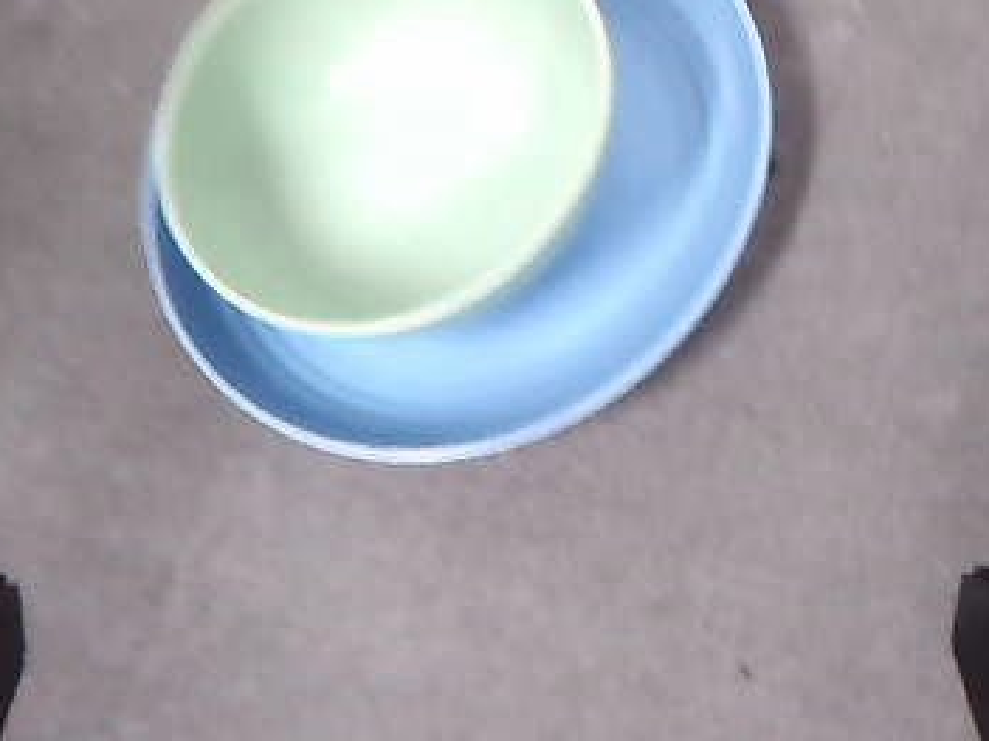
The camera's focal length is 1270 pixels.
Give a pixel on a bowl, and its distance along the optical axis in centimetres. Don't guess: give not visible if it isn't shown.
(381,116), 41.7 cm

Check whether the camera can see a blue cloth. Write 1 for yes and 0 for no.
0

